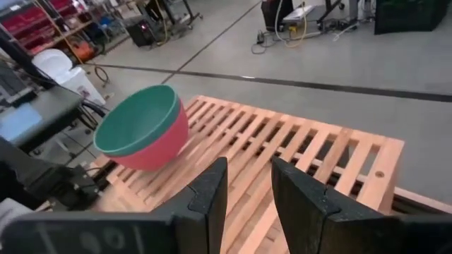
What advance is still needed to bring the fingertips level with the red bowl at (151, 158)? About 20.3 centimetres, forward only.
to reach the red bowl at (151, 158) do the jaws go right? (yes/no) no
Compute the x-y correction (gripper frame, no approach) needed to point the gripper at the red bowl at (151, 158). You'd move 12.6 centimetres left and 10.3 centimetres down.
